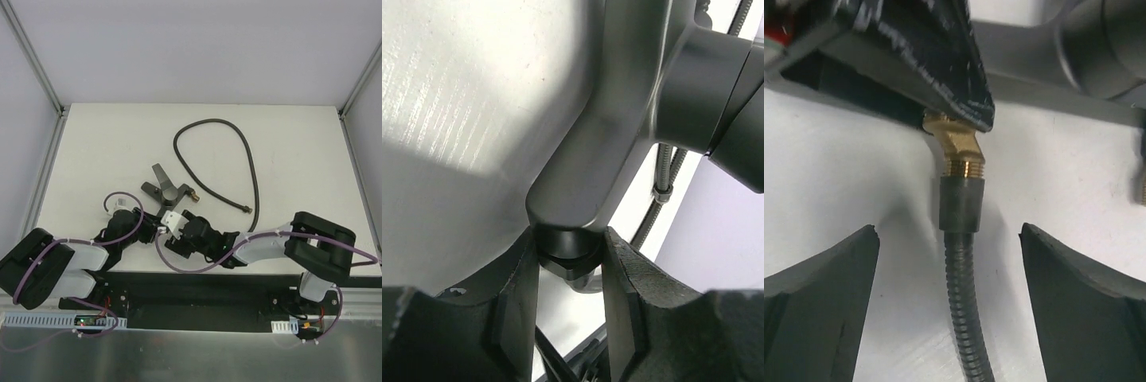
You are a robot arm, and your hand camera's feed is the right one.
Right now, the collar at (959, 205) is 0.017 meters from the gripper tips.
